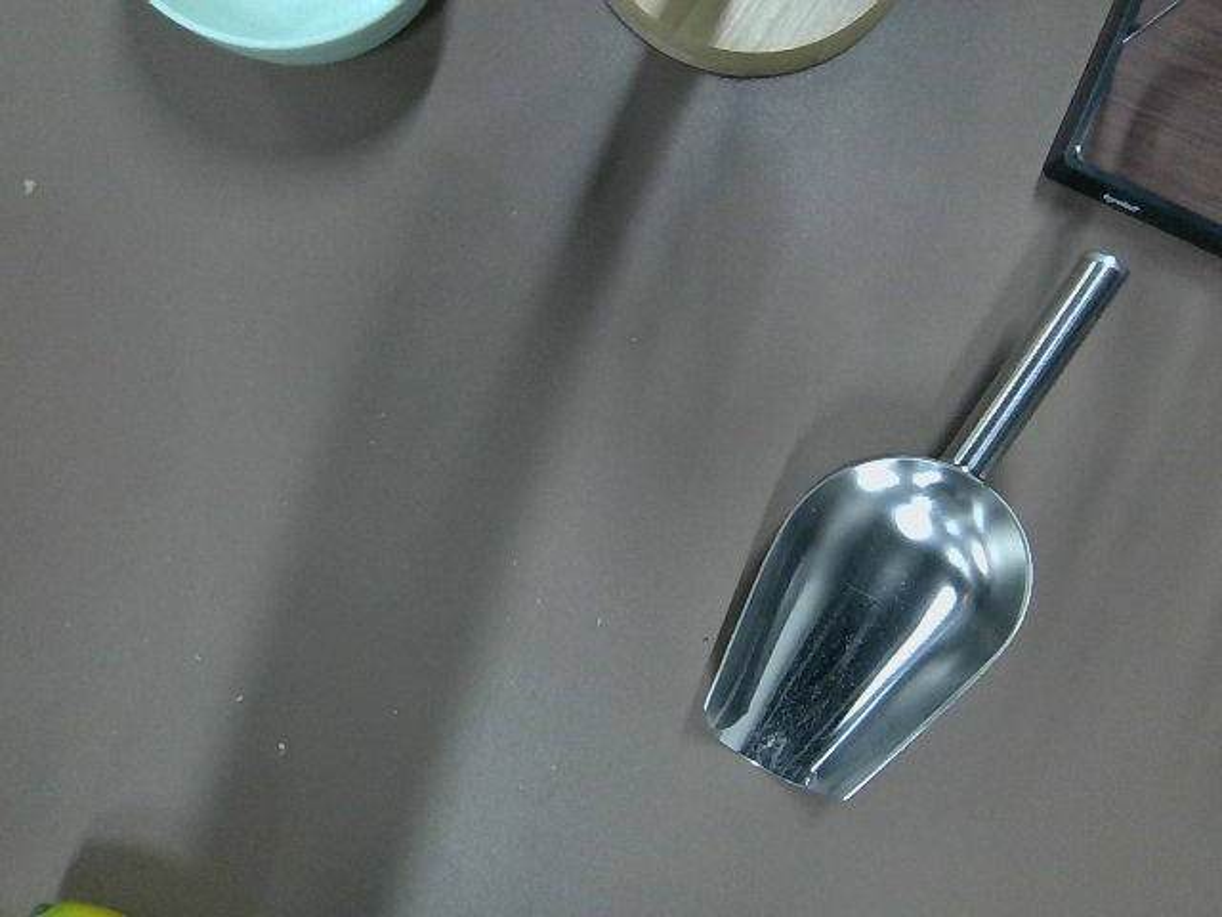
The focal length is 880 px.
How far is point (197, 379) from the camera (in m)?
0.368
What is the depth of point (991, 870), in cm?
37.6
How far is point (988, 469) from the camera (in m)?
0.333
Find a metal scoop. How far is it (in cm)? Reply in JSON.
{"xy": [892, 583], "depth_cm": 35.2}
